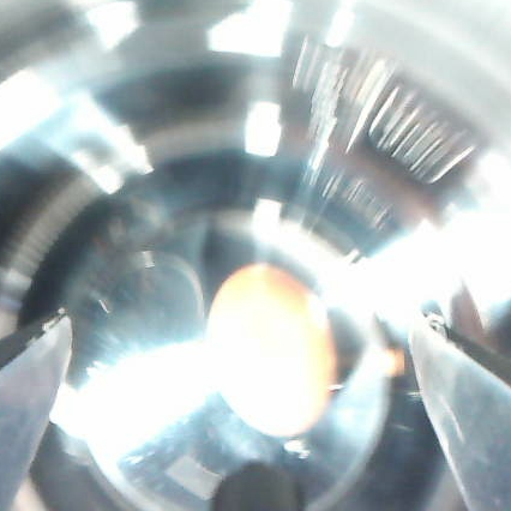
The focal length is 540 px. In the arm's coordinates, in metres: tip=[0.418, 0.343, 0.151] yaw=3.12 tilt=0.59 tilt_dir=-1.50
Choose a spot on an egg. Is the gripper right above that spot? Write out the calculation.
Egg: pixel (298, 360)
Spot straight below the gripper: (262, 332)
Error right in the image ≈ 0.016 m
Error up in the image ≈ -0.012 m
Image right, in the arm's axes = (cos(yaw), sin(yaw)) = (cos(3.12), sin(3.12)) = (-1.000, 0.022)
Image up, in the arm's axes = (-sin(yaw), cos(yaw)) = (-0.022, -1.000)
Move = error right × image right + error up × image up = 0.016 × (-1.000, 0.022) + (-0.012) × (-0.022, -1.000) = (-0.016, 0.012) m
Goal = tip + move = (0.418, 0.343) + (-0.016, 0.012) = (0.402, 0.355) m
Length of the move = √((-0.016)² + 0.012²) = 0.02000 m
Lined up (within 0.02 m)? 0.02000 ≥ 0.02, so no
